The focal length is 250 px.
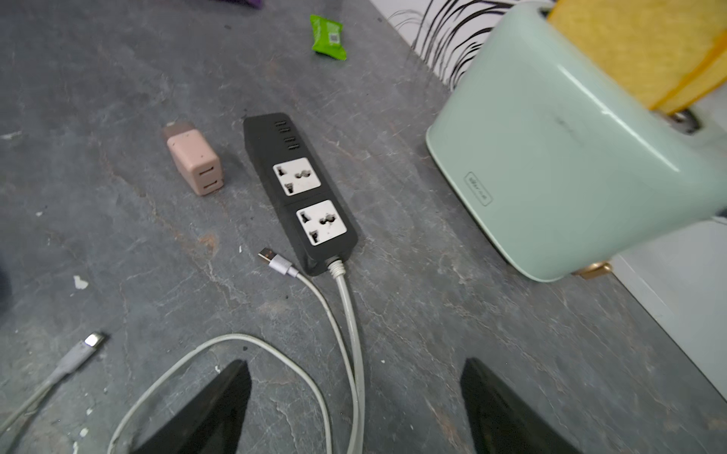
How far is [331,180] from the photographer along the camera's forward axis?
0.285 meters

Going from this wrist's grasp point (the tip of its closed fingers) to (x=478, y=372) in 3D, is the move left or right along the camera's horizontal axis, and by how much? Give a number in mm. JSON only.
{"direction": "right", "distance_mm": 40}

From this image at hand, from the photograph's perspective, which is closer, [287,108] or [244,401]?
[244,401]

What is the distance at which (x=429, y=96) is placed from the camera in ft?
1.386

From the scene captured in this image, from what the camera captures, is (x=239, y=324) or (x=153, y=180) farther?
(x=153, y=180)

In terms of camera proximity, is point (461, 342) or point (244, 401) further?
point (461, 342)

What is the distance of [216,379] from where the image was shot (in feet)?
0.263

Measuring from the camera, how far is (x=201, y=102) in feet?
0.934

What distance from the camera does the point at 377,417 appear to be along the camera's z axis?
192mm

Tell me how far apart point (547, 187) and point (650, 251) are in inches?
10.24

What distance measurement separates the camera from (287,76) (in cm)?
34.7

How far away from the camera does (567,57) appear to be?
197 mm

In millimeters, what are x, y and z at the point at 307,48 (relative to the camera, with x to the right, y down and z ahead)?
(-75, -254, 390)

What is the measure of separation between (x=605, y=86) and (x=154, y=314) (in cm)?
36.4

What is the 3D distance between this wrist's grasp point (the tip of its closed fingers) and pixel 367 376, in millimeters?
124

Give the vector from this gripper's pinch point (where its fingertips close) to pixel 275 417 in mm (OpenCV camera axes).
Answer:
(-57, 73, 80)

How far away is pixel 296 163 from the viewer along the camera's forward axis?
243 mm

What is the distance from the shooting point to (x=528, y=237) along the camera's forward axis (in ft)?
0.833

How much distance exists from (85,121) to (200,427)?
1.006ft

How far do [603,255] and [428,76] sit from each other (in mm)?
369

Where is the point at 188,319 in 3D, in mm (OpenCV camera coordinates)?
(-124, 65, 188)

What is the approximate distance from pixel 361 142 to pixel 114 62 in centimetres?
28.3

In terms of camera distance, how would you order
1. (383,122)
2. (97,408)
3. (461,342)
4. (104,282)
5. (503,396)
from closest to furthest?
(503,396) < (97,408) < (104,282) < (461,342) < (383,122)

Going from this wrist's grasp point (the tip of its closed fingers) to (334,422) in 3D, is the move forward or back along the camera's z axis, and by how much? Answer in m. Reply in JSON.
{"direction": "forward", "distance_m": 0.088}

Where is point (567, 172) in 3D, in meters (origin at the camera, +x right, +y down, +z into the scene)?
(0.175, -0.041, 0.210)

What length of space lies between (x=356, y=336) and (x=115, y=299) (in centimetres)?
17.8

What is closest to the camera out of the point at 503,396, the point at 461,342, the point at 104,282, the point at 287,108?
the point at 503,396
